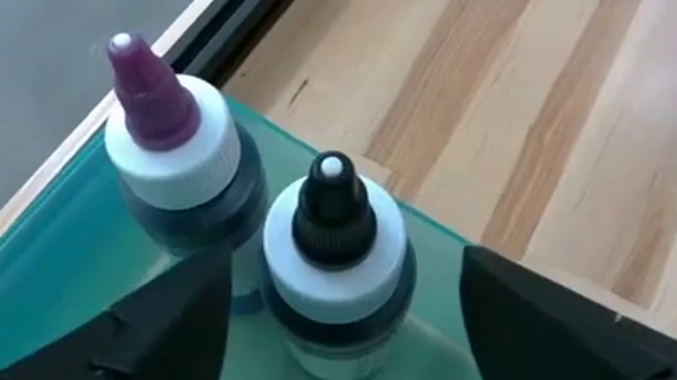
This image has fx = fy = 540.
**Question:** Measure the cap at (160, 106) for me, longest side. Give it in metres.
**Answer:** 0.025 m.

**Question:** Do you know how wide the cap at (160, 106) is, in metres?
**Answer:** 0.012 m.

**Question:** Distance from the cap at (160, 106) to the bottle at (181, 151), in metres?
**Answer:** 0.011 m.

